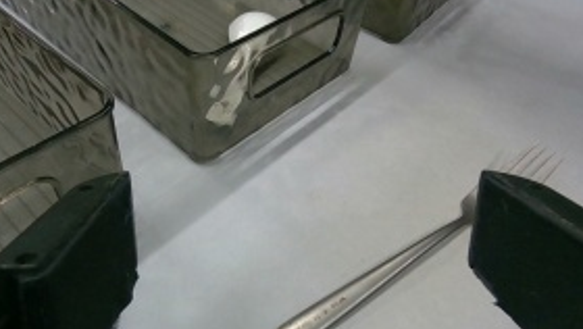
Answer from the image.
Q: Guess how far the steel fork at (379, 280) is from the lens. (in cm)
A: 22.7
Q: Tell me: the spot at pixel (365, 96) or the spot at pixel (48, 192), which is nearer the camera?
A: spot at pixel (48, 192)
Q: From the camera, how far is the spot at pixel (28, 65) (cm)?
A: 22.7
